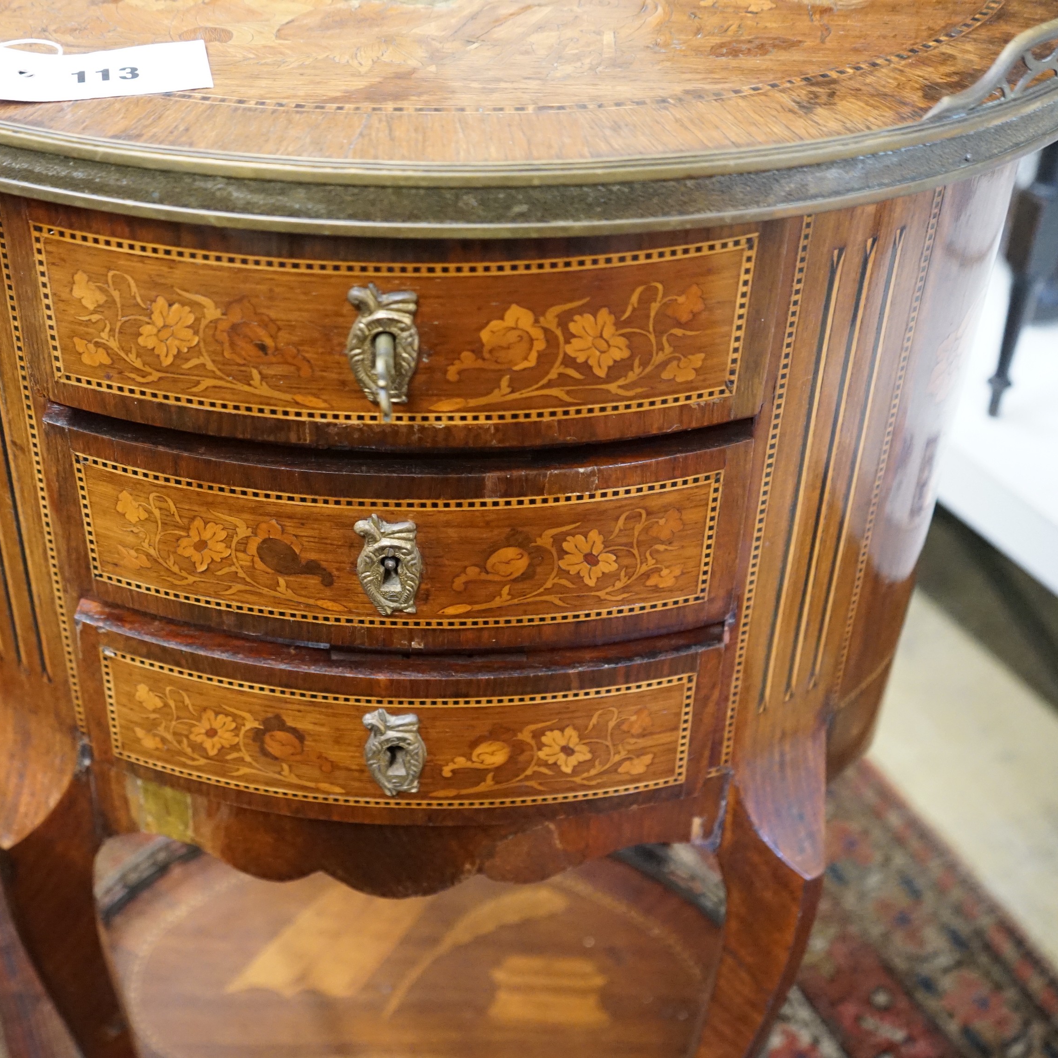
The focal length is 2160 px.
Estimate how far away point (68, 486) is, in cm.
83.0
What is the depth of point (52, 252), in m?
0.767
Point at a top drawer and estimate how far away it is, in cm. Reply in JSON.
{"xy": [462, 324], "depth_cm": 74.4}
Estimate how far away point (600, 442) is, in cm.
78.3
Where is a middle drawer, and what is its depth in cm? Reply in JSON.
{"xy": [403, 535], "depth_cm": 79.4}
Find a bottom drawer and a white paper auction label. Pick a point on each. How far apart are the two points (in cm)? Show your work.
Bottom drawer: at (397, 720), depth ≈ 84.2 cm
White paper auction label: at (94, 71), depth ≈ 77.5 cm
Offset in the image plane ≈ 26.3 cm
Depth offset = 84.2 − 77.5 = 6.7 cm
Total distance = √(offset in the image plane² + depth offset²) = √(26.3² + 6.7²) = 27.1 cm
